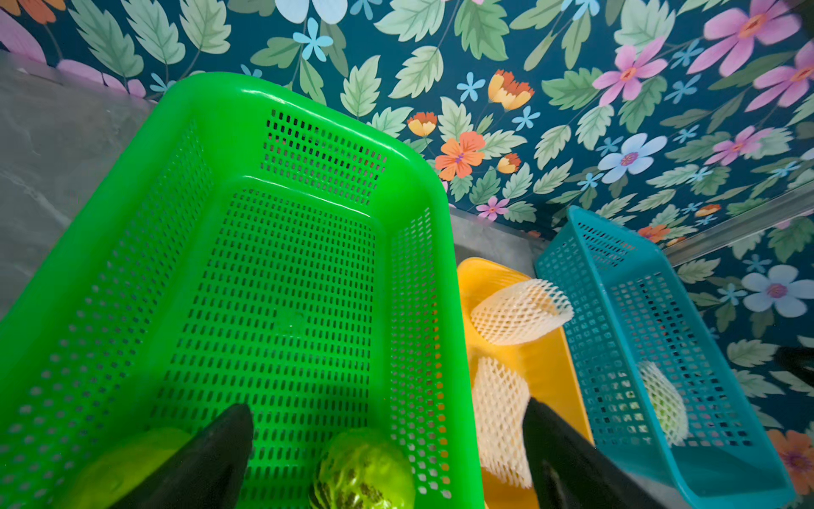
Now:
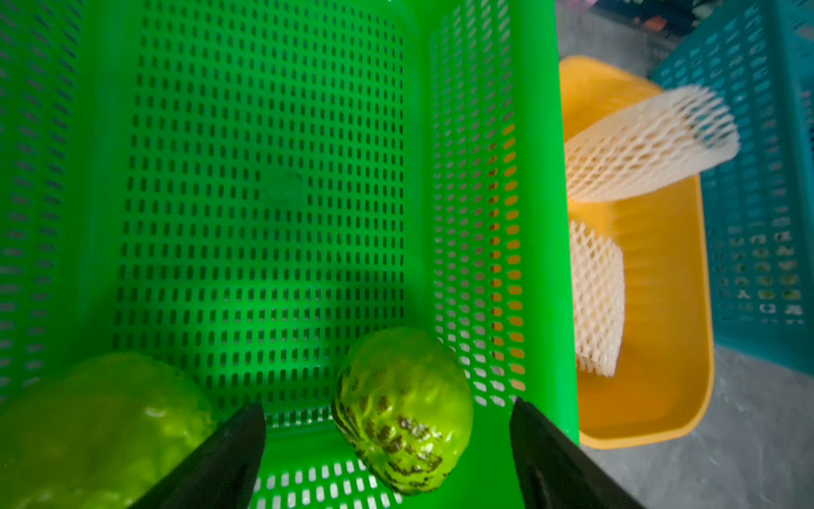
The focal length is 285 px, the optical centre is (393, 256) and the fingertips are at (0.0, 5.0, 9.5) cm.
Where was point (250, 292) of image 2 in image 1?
[254, 398]
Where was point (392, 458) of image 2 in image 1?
out of view
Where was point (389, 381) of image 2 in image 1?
[356, 457]
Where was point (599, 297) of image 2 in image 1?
[511, 416]
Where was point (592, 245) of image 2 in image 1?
[504, 376]
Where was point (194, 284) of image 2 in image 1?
[216, 388]
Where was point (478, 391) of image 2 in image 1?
[420, 481]
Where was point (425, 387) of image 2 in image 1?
[380, 463]
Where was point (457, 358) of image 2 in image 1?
[405, 454]
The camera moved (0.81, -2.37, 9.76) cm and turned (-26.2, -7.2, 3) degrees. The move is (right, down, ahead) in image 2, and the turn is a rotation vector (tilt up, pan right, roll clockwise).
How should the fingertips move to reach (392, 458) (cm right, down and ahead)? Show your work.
Match in image 1: out of view, so can't triangulate
Depth ≈ 12.7 cm
Right of the camera ≈ 0.0 cm
Down from the camera ≈ 8.5 cm
Offset = (right, down, depth) − fingertips = (0.0, 8.5, 12.7) − (0.0, 5.0, 9.5) = (0.0, 3.5, 3.2) cm
Between the fingers? no
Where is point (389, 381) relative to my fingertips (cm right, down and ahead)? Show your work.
Match in image 1: (356, 457)
Lens distortion: small
With the camera's turn undone = (356, 457) rotated by (26.2, 7.2, -3) degrees = (401, 301)
Disparity in y = 301 − 381 = -80 px
Pixels from centre = 301 − 256 = 45 px
Depth = (focal length × move down − pixels from centre × move ahead) / disparity = (285 × (-2.37) − 45 × 9.76) / (-80) = (-675.45 − 439.2) / (-80) = -1114.65 / (-80) = 13.9 cm
Right of the camera ≈ -0.2 cm
Down from the camera ≈ 5.7 cm
Offset = (right, down, depth) − fingertips = (-0.2, 5.7, 13.9) − (0.0, 5.0, 9.5) = (-0.2, 0.7, 4.4) cm
Between the fingers? no
